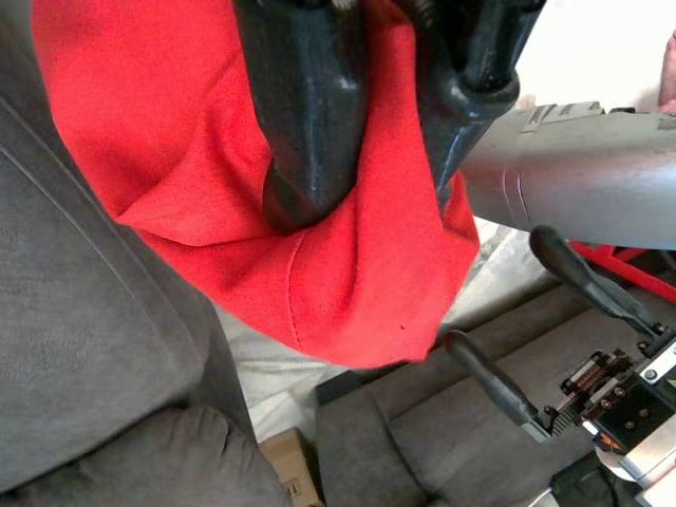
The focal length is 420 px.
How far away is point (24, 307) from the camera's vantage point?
32.9cm

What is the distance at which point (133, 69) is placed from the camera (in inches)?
4.17

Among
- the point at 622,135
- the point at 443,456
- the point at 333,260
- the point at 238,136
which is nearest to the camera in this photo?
the point at 333,260

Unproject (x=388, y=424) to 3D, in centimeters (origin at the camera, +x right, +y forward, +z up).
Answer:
(12.0, 108.8, -44.5)

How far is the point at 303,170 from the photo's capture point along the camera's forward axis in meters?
0.06

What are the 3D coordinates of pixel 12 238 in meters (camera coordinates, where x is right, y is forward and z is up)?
(-0.249, 0.310, 0.012)

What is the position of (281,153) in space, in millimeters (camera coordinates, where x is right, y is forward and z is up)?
(-9, 62, 15)

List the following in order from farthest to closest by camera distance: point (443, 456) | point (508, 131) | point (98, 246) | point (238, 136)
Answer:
1. point (443, 456)
2. point (98, 246)
3. point (508, 131)
4. point (238, 136)

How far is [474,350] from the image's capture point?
0.26m

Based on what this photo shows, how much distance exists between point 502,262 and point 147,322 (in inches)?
41.99

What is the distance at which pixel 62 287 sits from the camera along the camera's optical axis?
1.137 ft

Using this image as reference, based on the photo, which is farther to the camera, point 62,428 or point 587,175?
point 62,428

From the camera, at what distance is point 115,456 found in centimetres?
42.6

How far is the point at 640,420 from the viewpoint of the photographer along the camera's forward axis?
0.657ft

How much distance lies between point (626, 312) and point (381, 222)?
23.4 centimetres

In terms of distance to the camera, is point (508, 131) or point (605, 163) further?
point (508, 131)

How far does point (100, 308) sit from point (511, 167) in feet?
1.21

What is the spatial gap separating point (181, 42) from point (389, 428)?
3.659ft

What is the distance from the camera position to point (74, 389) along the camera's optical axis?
38.5 cm

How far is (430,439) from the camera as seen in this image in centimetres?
100.7

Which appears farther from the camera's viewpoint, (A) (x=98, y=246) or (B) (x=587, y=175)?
(A) (x=98, y=246)

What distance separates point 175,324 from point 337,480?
74.7 cm

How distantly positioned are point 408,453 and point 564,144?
927 mm
